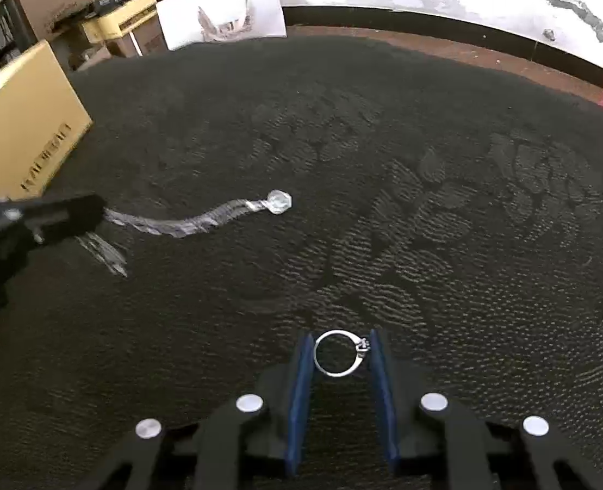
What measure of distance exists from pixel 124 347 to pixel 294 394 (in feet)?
0.377

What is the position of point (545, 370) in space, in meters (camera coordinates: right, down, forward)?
(0.109, 0.057, 0.113)

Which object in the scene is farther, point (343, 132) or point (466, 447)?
point (343, 132)

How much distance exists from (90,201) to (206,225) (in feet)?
0.230

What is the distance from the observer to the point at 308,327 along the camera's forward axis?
0.144 meters

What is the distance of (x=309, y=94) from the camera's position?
234 mm

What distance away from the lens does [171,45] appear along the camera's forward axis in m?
0.998

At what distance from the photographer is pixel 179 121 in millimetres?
245

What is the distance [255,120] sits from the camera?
0.743 feet

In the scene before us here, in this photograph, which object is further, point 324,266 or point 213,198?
point 213,198

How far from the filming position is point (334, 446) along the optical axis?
0.116 metres

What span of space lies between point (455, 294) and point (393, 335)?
0.116 ft

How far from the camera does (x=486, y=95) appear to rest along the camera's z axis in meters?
0.215

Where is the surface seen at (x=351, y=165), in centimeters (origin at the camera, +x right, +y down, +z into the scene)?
(2.9, -4.7, 19.0)

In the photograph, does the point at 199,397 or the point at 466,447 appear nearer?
the point at 466,447

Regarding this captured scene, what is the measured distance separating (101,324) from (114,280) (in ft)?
0.090

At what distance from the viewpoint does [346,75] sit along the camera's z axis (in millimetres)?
244
